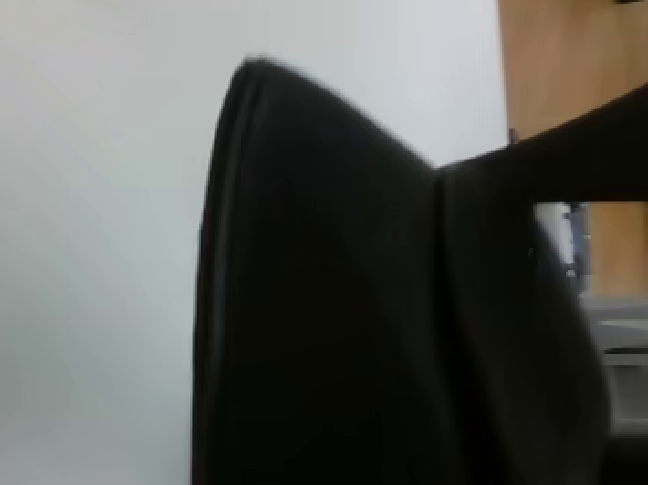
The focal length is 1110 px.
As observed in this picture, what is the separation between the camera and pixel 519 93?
8.558ft

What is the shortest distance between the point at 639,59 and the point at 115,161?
122.32 inches

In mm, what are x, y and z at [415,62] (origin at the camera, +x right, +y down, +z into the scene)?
(59, -117, 734)

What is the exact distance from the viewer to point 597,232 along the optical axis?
3012mm

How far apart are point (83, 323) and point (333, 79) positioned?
0.248 m

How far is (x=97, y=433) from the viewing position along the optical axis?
1.524ft

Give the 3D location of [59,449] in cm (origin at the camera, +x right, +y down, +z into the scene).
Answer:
(-10.8, 8.4, 44.5)

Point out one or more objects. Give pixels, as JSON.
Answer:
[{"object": "pouch", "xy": [369, 440]}]

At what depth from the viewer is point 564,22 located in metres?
2.886

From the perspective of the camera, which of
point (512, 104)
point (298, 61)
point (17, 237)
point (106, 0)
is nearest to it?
point (17, 237)

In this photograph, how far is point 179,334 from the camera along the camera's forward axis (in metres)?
0.514

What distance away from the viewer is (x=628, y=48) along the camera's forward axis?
330.1 cm

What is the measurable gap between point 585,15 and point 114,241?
8.885 feet

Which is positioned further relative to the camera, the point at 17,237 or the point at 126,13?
the point at 126,13

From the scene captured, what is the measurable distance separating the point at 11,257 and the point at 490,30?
19.91 inches

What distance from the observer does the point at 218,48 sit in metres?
0.552

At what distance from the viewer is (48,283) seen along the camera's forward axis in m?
0.445
